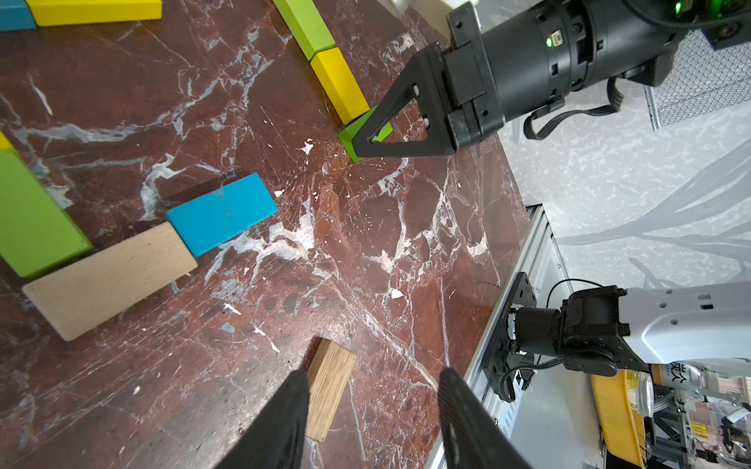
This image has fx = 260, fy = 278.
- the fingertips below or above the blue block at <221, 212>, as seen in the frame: below
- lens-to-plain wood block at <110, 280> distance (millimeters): 132
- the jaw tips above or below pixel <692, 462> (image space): above
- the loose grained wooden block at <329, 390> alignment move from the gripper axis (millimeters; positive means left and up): (34, -101)
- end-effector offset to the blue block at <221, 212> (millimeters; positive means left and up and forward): (97, 23, 94)
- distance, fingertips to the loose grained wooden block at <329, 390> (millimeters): 124
